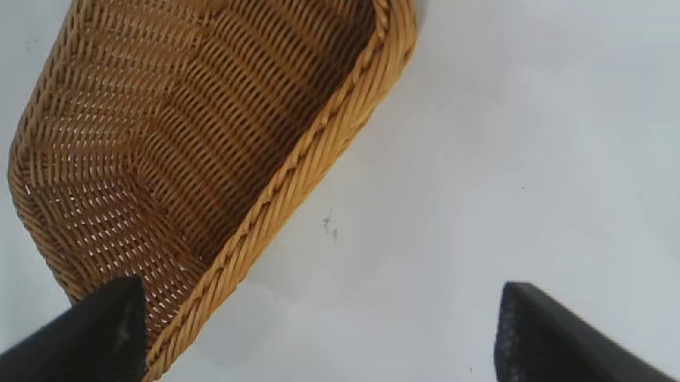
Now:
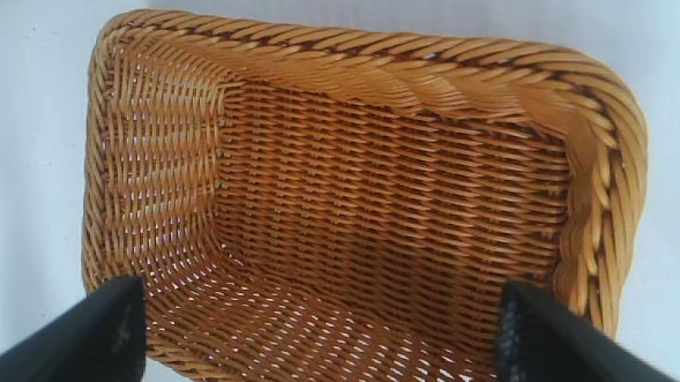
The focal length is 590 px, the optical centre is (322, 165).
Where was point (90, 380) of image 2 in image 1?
on the gripper
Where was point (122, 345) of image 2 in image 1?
on the gripper
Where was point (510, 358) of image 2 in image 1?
on the gripper
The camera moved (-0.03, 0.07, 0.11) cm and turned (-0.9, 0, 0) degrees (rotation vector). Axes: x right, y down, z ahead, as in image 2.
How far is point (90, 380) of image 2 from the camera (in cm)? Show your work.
Match in image 1: it moves with the camera, so can't triangulate
Depth by eye ≈ 9.5 cm
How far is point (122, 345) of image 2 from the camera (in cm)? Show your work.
Match in image 1: it moves with the camera, so can't triangulate
Depth by eye ≈ 10.7 cm
